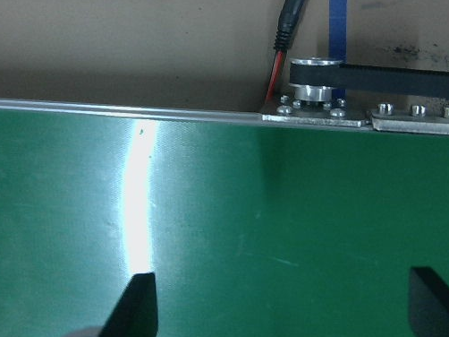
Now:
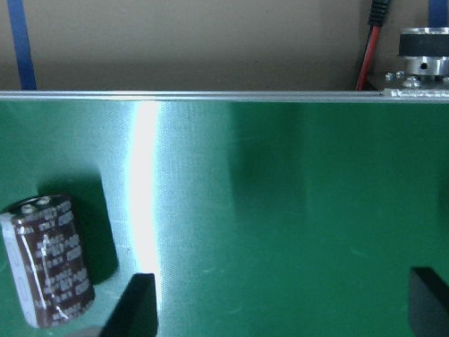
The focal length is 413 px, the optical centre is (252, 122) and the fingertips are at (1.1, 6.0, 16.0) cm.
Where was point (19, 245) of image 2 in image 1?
out of view
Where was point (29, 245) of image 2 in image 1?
out of view
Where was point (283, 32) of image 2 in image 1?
[200, 52]
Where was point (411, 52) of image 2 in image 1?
[298, 80]
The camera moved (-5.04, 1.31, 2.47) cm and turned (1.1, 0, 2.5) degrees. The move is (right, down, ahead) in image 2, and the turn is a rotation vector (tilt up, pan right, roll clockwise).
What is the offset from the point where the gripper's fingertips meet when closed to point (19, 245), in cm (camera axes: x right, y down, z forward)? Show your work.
Same point in image 1: out of view, so can't triangulate
Estimated depth ≈ 17.5 cm
Right of the camera = (x − centre x) × depth / focal length = (19 − 252) × 17.5 / 413 = -9.9 cm
Down from the camera = (y − centre y) × depth / focal length = (245 − 122) × 17.5 / 413 = 5.2 cm
From the fingertips = (right, down, depth) − fingertips = (-9.9, 5.2, 17.5) − (1.1, 6.0, 16.0) = (-11.0, -0.8, 1.5) cm
Between the fingers? no
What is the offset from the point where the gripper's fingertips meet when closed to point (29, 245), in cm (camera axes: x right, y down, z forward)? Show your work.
Same point in image 1: out of view, so can't triangulate
Estimated depth ≈ 17.6 cm
Right of the camera = (x − centre x) × depth / focal length = (29 − 252) × 17.6 / 413 = -9.5 cm
Down from the camera = (y − centre y) × depth / focal length = (245 − 122) × 17.6 / 413 = 5.2 cm
From the fingertips = (right, down, depth) − fingertips = (-9.5, 5.2, 17.6) − (1.1, 6.0, 16.0) = (-10.6, -0.8, 1.6) cm
Between the fingers? no
